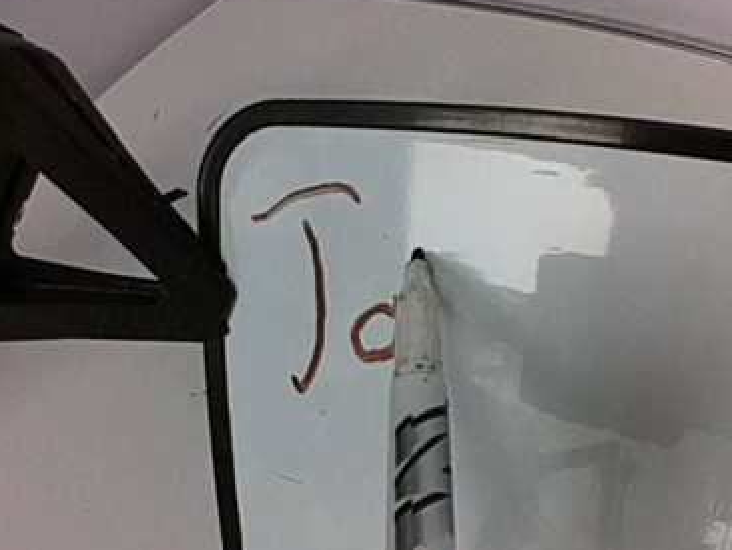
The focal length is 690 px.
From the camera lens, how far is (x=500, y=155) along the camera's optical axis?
5.15 inches

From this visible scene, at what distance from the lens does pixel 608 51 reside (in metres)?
0.452

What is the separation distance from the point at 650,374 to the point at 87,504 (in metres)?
0.283

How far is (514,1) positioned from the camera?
54.6 cm

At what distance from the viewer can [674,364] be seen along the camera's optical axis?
12.6 centimetres

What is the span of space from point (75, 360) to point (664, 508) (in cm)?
33.5

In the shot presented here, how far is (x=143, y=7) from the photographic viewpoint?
600 millimetres

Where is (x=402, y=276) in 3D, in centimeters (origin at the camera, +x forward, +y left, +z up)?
(14.3, -0.7, 0.0)

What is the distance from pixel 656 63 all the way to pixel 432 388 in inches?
16.05

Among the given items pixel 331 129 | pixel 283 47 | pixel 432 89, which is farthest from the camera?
pixel 283 47

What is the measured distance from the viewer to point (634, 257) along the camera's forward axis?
0.125 meters

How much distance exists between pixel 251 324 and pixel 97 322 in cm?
3.6

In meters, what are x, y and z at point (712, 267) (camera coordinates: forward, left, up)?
(0.120, -0.065, 0.002)

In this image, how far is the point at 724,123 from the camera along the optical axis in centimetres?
38.2

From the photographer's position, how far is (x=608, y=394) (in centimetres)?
13.2

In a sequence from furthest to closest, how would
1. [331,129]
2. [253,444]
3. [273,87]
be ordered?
1. [273,87]
2. [253,444]
3. [331,129]

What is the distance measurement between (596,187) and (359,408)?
0.071 meters

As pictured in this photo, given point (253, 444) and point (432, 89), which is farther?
point (432, 89)

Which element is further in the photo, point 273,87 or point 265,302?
point 273,87

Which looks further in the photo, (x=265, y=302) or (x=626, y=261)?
(x=265, y=302)

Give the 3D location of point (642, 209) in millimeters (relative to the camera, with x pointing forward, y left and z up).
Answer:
(123, -52, 13)

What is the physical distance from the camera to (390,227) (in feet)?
0.465
